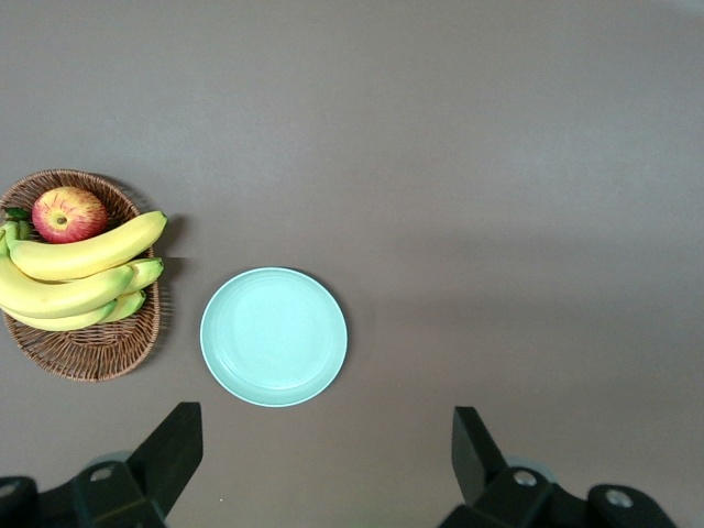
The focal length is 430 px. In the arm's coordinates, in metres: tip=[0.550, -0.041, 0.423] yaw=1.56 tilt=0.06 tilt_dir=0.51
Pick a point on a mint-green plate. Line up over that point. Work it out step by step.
Mint-green plate: at (272, 325)
Spot straight below the gripper: (338, 270)
Offset right in the picture ≈ -0.095 m
Offset up in the picture ≈ -0.074 m
Picture right, in the arm's axes = (cos(yaw), sin(yaw)) = (cos(1.56), sin(1.56)) = (0.011, 1.000)
Picture up, in the arm's axes = (-sin(yaw), cos(yaw)) = (-1.000, 0.011)
Move = offset right × picture right + offset up × picture up = -0.095 × (0.011, 1.000) + (-0.074) × (-1.000, 0.011) = (0.073, -0.096) m
Target = tip + move = (0.550, -0.041) + (0.073, -0.096) = (0.623, -0.137) m
Distance to move = √(0.073² + (-0.096)²) = 0.121 m
Lined up before the move (within 0.02 m)? 0.121 ≥ 0.02, so no
